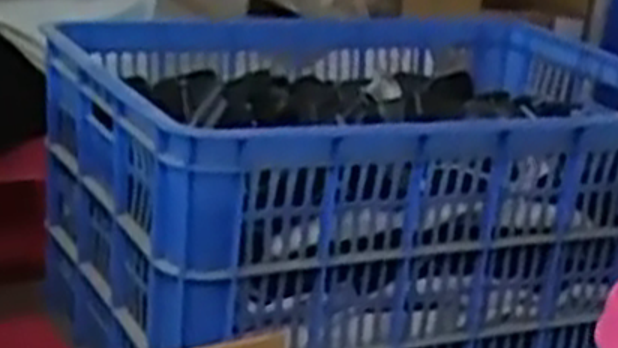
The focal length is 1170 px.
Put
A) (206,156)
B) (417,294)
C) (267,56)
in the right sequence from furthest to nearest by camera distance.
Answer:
(267,56)
(417,294)
(206,156)

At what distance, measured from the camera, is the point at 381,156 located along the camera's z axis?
3.001ft

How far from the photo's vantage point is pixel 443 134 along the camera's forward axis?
3.071 feet

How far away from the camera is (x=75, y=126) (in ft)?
3.655

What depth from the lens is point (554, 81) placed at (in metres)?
1.277

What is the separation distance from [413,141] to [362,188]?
0.180 feet

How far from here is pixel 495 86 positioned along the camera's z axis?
1270mm

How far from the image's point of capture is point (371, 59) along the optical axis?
1.272 meters

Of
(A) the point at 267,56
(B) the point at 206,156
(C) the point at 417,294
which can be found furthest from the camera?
(A) the point at 267,56

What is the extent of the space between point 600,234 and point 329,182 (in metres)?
0.293

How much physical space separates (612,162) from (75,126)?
1.633ft

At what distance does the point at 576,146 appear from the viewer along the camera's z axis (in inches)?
39.43

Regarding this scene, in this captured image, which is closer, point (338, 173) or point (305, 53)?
point (338, 173)

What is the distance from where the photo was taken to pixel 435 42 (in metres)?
1.358

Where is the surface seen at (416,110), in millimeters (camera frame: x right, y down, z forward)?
(104, -62, 1132)

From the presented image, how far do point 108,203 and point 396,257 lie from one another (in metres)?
0.259

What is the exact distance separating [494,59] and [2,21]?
27.33 inches

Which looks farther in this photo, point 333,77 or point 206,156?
point 333,77

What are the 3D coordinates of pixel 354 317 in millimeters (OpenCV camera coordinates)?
(38, 119, 964)

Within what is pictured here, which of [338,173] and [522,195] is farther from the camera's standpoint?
[522,195]

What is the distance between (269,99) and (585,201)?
308 millimetres

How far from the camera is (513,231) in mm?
1007

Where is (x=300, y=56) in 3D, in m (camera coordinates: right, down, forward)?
(-0.009, -0.126, 1.262)
